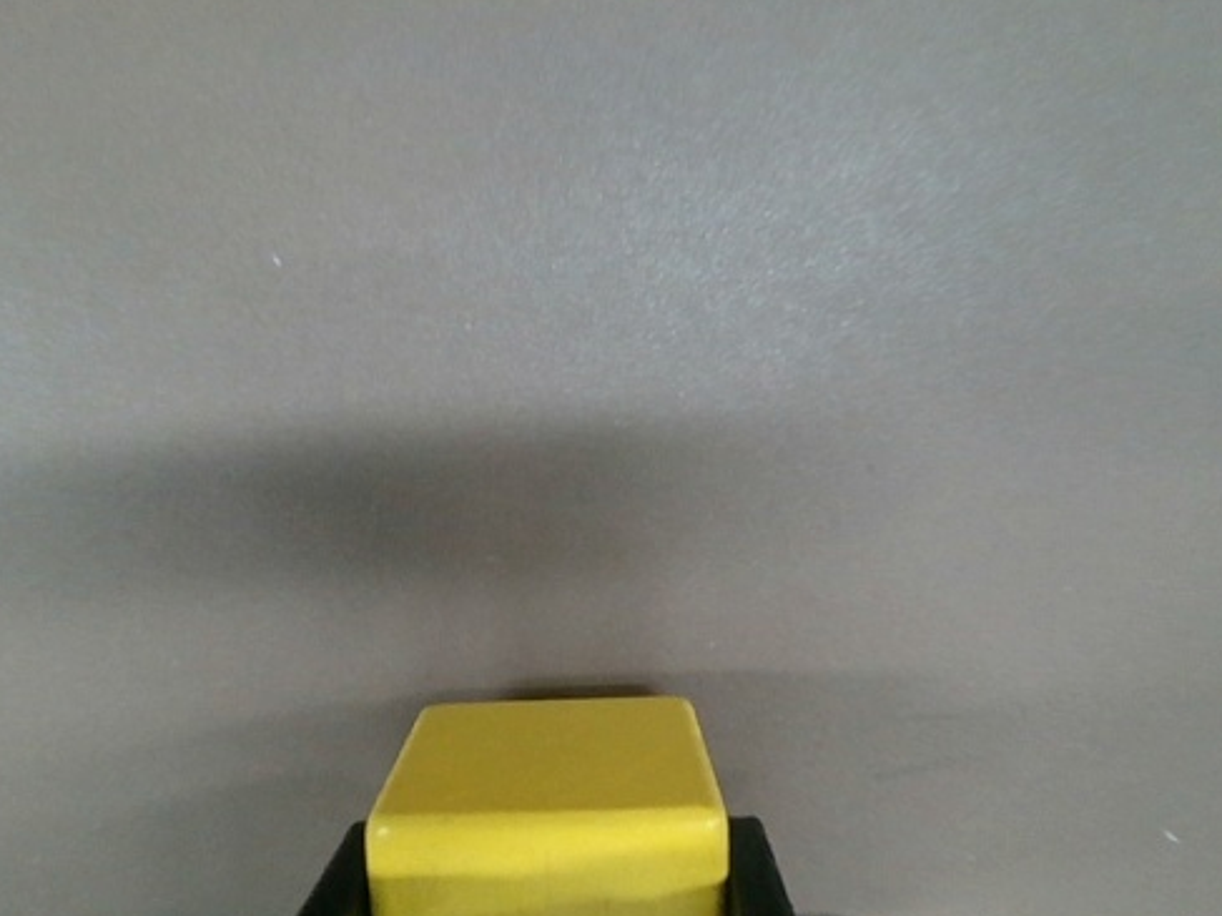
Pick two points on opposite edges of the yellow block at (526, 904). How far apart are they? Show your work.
Real size ≈ 4.7 cm
Edge pixels: (375, 904), (721, 904)
Size in the image = 721 − 375 = 346 px
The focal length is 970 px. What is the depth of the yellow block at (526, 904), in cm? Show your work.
Depth = focal length × real size ÷ size in the image = 970 × 4.7 ÷ 346 = 13.2 cm
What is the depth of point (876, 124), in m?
0.175
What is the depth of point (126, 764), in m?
0.189
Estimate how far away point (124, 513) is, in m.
0.182
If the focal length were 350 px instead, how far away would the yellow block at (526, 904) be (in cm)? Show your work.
Depth = focal length × real size ÷ size in the image = 350 × 4.7 ÷ 346 = 4.8 cm
